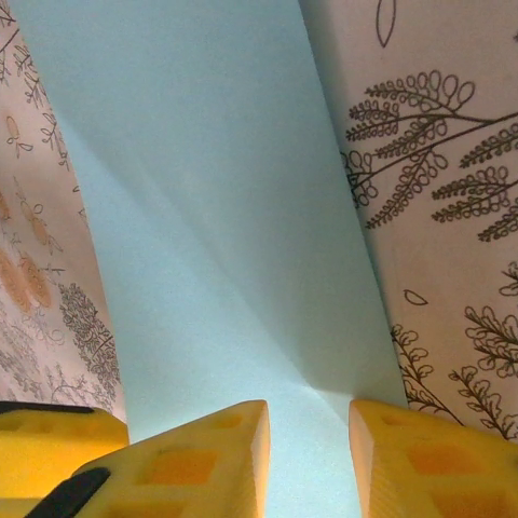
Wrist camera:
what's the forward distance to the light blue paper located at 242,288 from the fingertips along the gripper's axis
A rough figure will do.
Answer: 2 cm
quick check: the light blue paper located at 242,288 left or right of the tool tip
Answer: left
